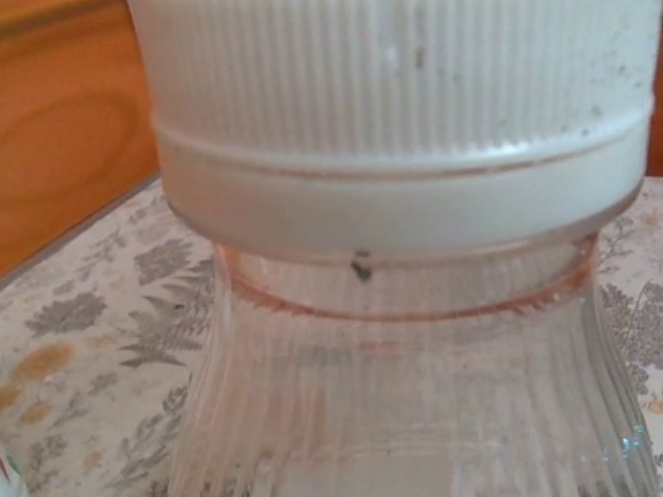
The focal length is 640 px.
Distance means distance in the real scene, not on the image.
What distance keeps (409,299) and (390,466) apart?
17 millimetres

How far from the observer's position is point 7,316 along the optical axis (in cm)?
53.7

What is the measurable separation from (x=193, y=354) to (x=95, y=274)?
17.3 cm

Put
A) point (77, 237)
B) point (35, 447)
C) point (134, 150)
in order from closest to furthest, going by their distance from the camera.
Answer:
1. point (35, 447)
2. point (77, 237)
3. point (134, 150)

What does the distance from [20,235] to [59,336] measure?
20.2 centimetres

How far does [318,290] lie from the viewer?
6.3 cm

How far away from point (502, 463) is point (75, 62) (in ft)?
2.38

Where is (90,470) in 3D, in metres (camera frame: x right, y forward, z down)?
(-0.136, 0.369, 0.126)

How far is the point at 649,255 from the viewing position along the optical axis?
0.45 meters

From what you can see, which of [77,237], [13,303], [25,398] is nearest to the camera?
[25,398]

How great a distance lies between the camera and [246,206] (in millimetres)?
61

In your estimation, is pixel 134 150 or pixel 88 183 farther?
pixel 134 150

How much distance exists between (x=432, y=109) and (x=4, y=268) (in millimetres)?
669

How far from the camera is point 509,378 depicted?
6.3 cm

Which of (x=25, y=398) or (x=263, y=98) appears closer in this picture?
(x=263, y=98)

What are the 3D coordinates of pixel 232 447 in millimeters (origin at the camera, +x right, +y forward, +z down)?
(-11, 68, 21)

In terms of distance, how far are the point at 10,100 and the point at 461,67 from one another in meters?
0.67

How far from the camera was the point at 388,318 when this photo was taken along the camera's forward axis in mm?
63

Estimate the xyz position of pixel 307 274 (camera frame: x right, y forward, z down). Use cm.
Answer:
(-0.2, 6.4, 0.3)

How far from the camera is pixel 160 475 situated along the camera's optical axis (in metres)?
0.36

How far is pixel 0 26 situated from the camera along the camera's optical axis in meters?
0.62

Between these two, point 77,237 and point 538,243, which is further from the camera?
point 77,237

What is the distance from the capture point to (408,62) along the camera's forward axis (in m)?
0.05
